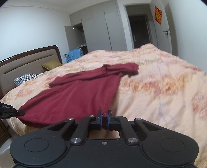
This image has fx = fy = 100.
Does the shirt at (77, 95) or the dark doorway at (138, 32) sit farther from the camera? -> The dark doorway.
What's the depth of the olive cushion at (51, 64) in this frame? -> ~1.73m.
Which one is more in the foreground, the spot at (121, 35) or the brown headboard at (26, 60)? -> The brown headboard at (26, 60).
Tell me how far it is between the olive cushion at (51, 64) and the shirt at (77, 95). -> ~1.80m.
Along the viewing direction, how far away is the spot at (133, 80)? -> ~0.37m.
